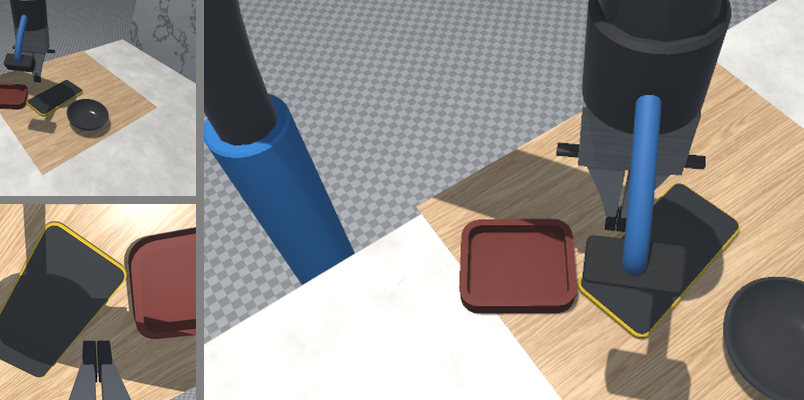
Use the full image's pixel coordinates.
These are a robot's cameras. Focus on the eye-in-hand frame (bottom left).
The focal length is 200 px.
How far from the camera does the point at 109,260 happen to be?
16.0cm

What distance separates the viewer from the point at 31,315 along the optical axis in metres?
0.18

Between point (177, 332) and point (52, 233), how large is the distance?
0.13 meters

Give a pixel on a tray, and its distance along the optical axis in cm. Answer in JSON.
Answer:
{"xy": [176, 283], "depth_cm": 17.4}

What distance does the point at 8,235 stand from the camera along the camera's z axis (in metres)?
0.16

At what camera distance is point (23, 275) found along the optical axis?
0.17 metres

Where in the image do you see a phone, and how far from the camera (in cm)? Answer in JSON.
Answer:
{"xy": [53, 300], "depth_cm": 17.7}

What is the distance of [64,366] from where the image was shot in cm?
22.7

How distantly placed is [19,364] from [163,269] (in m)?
0.17

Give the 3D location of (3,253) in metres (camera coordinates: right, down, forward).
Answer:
(-0.080, -0.041, 0.165)

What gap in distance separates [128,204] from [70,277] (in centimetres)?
7.0

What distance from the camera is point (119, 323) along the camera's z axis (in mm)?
197

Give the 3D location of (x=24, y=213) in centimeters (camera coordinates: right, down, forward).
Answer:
(-5.7, -6.8, 15.0)

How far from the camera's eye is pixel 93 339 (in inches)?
8.17

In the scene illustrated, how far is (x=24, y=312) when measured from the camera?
18.3cm
